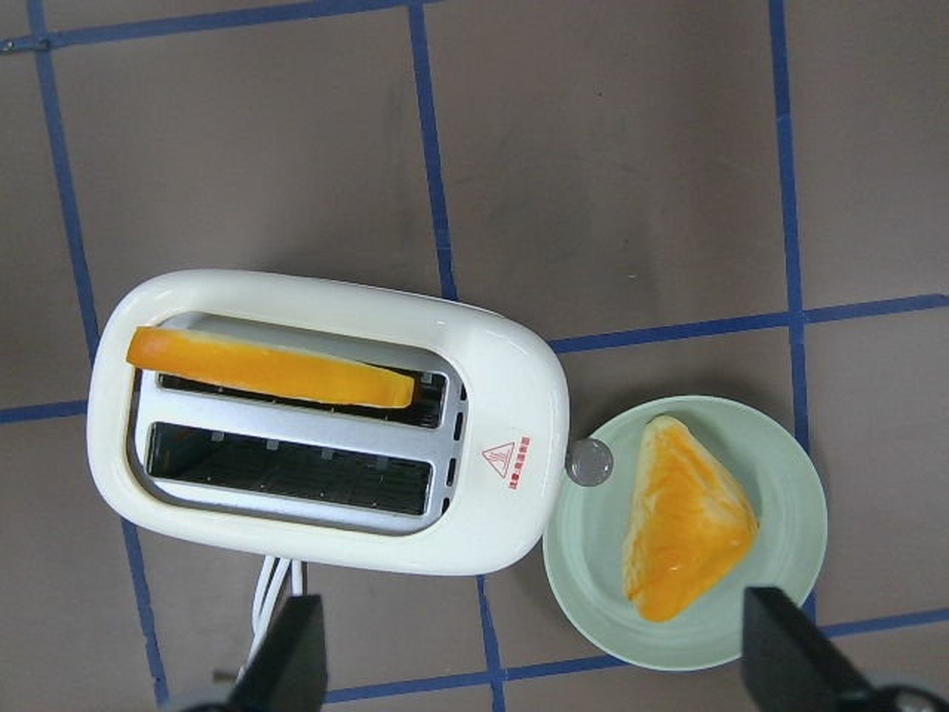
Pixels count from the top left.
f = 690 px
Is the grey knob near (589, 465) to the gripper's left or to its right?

Right.

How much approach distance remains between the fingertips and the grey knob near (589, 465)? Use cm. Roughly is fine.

Around 18 cm.

